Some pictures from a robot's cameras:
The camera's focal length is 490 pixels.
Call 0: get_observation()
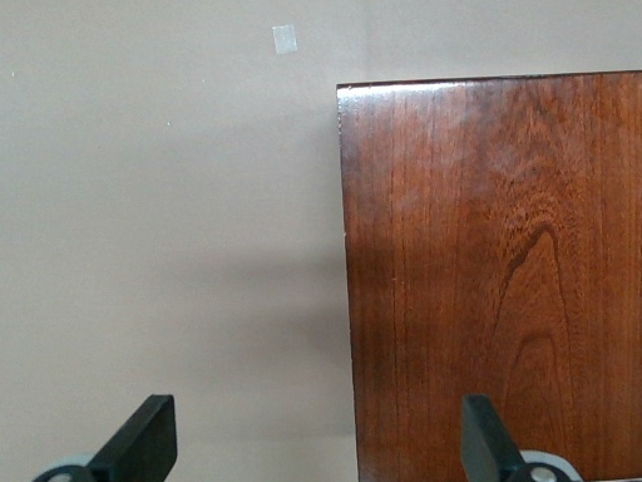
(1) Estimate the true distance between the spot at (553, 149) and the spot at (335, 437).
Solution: approx. 45.9 cm
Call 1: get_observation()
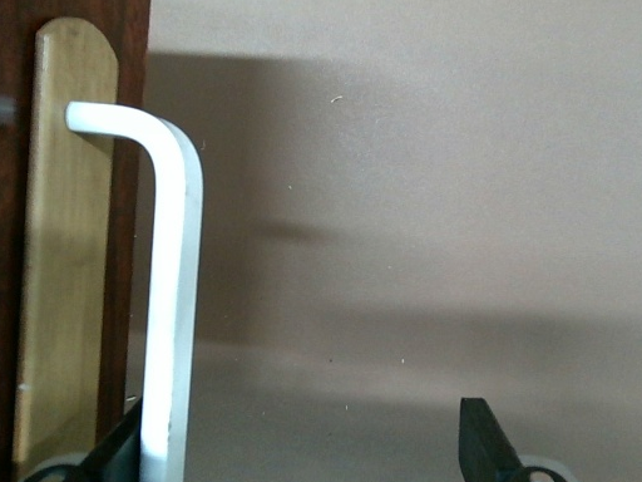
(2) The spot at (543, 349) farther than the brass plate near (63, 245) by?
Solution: approx. 13.3 cm
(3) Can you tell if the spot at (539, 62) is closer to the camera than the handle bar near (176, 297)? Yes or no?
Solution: no
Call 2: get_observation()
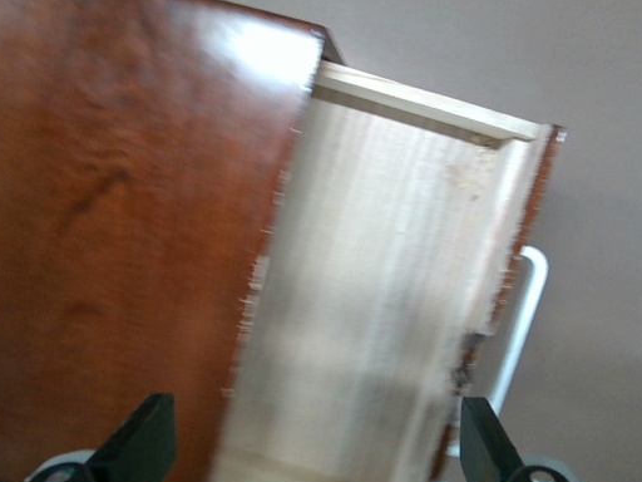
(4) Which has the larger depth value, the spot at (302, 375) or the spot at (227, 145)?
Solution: the spot at (302, 375)
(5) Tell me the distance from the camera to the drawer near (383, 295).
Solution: approx. 38.2 cm
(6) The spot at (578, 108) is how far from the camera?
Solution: approx. 45.1 cm
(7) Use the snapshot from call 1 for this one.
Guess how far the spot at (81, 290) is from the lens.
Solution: approx. 13.6 cm
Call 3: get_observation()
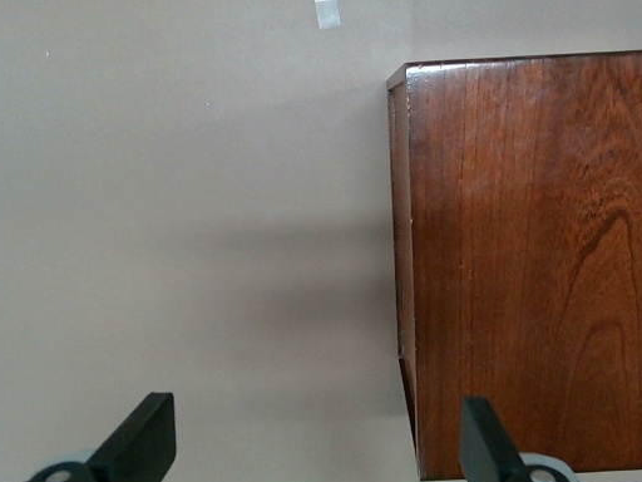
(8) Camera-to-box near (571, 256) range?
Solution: approx. 35.7 cm
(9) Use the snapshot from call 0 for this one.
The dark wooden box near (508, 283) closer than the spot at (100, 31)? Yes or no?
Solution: yes
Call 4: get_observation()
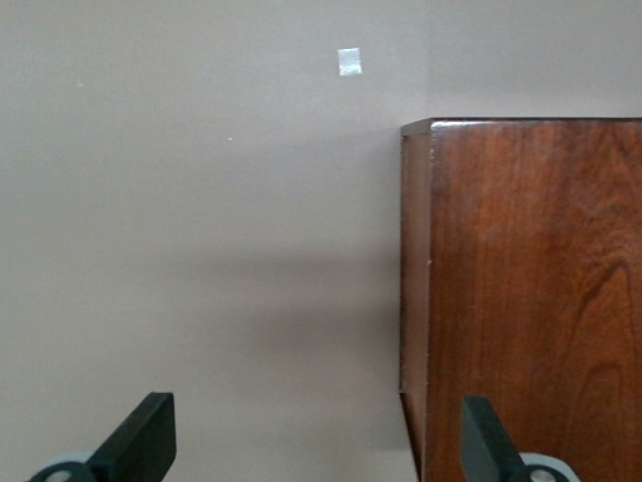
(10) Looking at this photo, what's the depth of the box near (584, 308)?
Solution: approx. 38.6 cm
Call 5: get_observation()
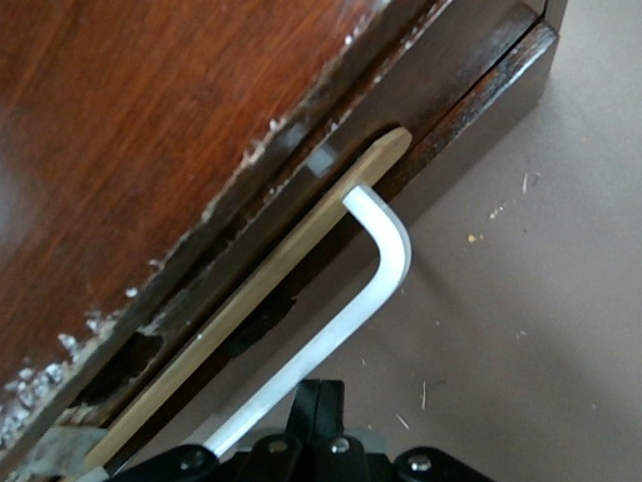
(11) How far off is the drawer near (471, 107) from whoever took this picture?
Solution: approx. 17.1 cm
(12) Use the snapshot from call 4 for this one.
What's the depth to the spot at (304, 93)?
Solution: approx. 56.6 cm
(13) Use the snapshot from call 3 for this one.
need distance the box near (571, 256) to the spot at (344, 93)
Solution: approx. 30.1 cm
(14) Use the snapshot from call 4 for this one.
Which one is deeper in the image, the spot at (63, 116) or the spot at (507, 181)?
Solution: the spot at (63, 116)
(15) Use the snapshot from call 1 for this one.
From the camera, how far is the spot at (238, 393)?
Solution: approx. 29.1 cm
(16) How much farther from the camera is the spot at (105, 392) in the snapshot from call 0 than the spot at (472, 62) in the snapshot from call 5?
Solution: 50.2 cm
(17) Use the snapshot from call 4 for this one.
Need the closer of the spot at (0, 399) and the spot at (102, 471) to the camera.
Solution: the spot at (102, 471)
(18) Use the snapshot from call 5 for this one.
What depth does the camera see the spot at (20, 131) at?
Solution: approx. 11.4 cm
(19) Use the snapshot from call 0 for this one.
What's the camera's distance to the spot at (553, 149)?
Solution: approx. 35.5 cm
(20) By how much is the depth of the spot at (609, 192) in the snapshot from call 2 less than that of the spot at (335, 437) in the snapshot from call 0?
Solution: 18.3 cm
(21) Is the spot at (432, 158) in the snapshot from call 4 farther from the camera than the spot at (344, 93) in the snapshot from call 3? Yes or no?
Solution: no
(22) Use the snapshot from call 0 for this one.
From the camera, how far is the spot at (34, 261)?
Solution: approx. 61.0 cm
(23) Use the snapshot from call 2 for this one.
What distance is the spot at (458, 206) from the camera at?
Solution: approx. 36.5 cm
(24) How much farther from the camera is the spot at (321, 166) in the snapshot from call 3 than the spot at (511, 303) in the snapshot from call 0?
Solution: 18.0 cm
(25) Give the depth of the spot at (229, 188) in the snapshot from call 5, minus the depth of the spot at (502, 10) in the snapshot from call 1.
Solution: -15.6 cm
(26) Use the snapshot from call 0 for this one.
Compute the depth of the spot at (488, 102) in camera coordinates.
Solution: approx. 35.1 cm
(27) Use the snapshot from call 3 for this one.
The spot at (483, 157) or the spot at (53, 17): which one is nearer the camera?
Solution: the spot at (483, 157)
